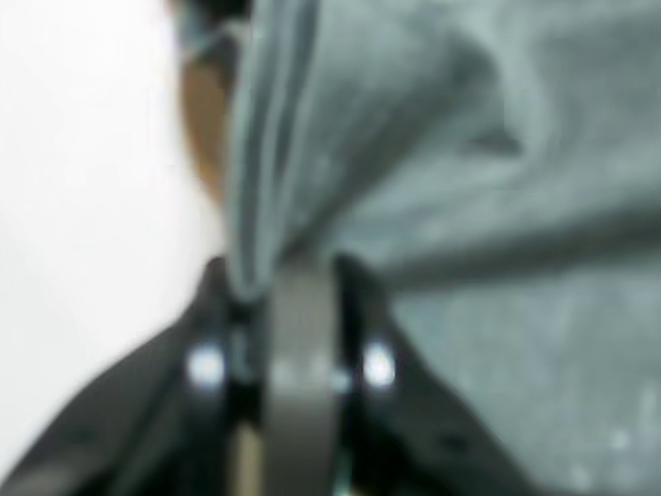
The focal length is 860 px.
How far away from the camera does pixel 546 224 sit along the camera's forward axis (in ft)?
0.475

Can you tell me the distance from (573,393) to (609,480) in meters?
0.017

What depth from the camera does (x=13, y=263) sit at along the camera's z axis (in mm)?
170

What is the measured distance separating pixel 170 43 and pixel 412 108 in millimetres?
50

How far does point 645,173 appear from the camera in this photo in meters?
0.144

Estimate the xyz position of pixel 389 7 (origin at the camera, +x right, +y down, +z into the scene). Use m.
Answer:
(0.009, -0.037, 0.141)

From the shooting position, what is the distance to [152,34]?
0.164 metres

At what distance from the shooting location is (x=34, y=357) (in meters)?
0.171

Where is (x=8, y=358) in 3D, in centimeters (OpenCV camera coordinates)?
(-6.6, 2.3, 17.1)

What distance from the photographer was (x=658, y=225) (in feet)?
0.476

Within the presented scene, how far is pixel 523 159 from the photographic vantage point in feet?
0.476

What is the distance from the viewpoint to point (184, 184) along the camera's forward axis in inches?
6.48

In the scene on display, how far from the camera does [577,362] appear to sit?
0.149 meters

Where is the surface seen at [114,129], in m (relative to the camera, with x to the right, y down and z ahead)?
(-0.041, -0.022, 0.166)
